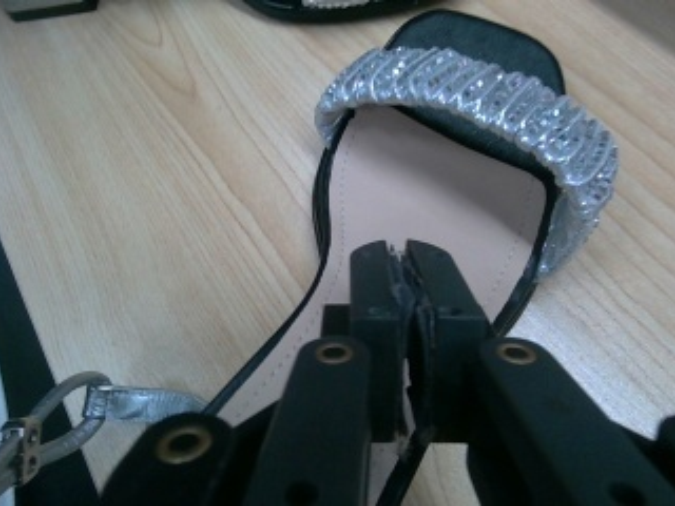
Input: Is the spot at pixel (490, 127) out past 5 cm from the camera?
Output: yes
